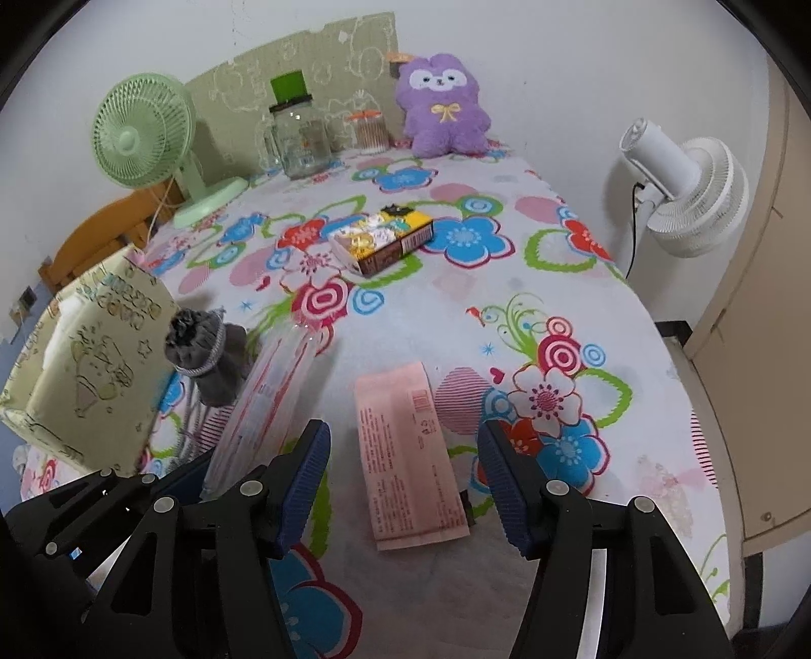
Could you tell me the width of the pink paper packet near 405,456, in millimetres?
41 mm.
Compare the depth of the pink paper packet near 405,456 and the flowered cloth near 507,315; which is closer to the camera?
The pink paper packet.
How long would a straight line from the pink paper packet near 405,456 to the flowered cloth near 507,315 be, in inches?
4.2 in.
